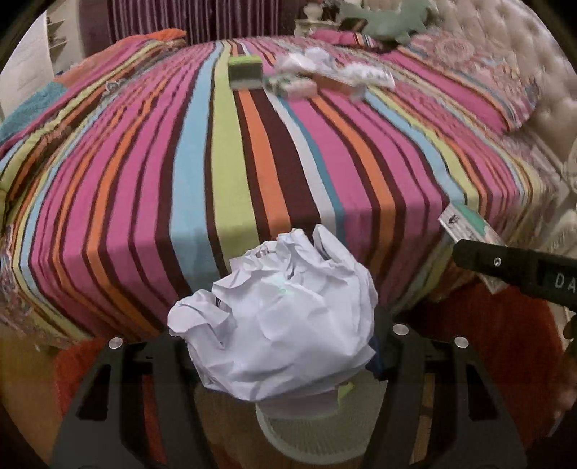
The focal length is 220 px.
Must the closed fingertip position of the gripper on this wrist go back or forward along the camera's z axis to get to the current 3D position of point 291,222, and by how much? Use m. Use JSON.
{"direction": "forward", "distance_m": 0.032}

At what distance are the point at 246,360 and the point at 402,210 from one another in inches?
6.85

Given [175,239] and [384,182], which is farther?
[384,182]

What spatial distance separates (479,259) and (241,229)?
0.15m

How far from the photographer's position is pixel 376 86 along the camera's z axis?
34.0cm

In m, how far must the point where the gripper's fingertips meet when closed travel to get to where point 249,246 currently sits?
0.05

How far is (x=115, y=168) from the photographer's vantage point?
0.18 metres

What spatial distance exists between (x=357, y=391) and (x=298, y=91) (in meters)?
0.58

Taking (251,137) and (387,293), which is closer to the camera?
(251,137)

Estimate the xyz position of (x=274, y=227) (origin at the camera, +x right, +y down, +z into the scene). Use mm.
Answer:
(-10, -6, 161)

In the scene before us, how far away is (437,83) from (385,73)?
398mm

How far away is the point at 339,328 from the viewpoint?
65mm

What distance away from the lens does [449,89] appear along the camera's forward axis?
455 millimetres

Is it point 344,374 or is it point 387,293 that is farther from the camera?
point 387,293

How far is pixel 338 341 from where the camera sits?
0.202ft

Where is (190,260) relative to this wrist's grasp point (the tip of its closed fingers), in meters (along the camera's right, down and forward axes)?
(-0.075, -0.015, 0.027)

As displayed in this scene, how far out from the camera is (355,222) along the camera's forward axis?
0.17 metres

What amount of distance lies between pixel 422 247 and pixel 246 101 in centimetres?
28.3

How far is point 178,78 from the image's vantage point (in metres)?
0.36

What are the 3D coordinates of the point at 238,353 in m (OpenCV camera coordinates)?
(-0.016, 0.038, 0.063)

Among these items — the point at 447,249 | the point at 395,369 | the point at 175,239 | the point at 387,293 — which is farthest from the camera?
the point at 387,293

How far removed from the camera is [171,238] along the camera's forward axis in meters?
0.15

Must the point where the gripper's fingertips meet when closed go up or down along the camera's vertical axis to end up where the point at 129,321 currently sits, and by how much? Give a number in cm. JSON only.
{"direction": "down", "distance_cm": 6.6}

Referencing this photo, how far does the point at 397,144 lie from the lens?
8.37 inches

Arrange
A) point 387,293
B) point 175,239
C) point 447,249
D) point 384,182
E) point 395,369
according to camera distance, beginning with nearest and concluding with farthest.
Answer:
point 395,369, point 175,239, point 384,182, point 447,249, point 387,293

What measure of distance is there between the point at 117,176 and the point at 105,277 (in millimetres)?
104

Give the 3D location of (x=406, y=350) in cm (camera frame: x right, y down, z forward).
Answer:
(4.1, 4.0, 6.2)
